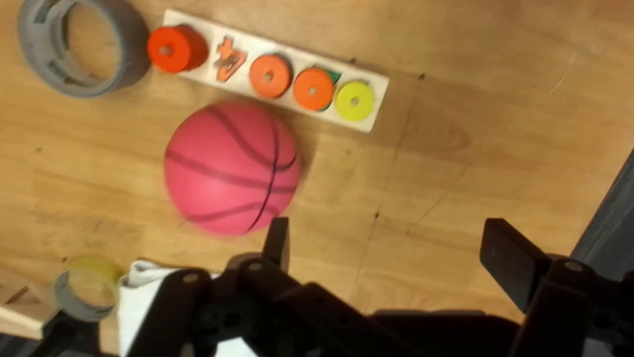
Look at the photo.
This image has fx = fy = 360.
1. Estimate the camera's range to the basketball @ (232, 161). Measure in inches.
11.4 inches.
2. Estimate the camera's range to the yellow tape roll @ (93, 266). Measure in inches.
17.4 inches.
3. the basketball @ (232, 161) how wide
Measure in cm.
11.3 centimeters.
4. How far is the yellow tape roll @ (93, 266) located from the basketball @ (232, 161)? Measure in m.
0.283 meters.
